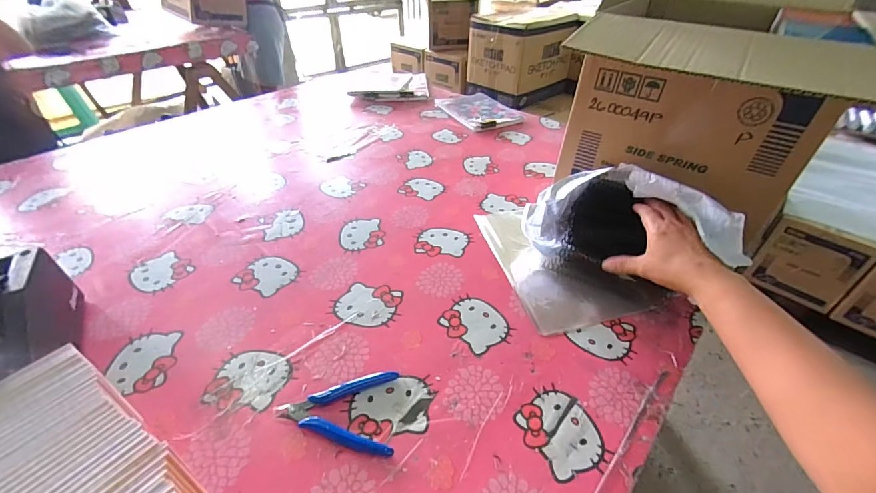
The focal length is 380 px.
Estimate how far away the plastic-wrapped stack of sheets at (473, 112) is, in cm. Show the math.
Edge pixels: (434, 101), (523, 120)
Real size ≈ 24.5 cm
Size in pixels = √((523 − 434)² + (120 − 101)²) = 91 px
Depth = focal length × real size / size in pixels = 380 × 24.5 / 91 = 102.3 cm
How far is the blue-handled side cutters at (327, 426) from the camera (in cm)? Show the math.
Edge pixels: (277, 409), (398, 374)
Real size ≈ 12.9 cm
Size in pixels = √((398 − 277)² + (409 − 374)²) = 126 px
Depth = focal length × real size / size in pixels = 380 × 12.9 / 126 = 38.9 cm
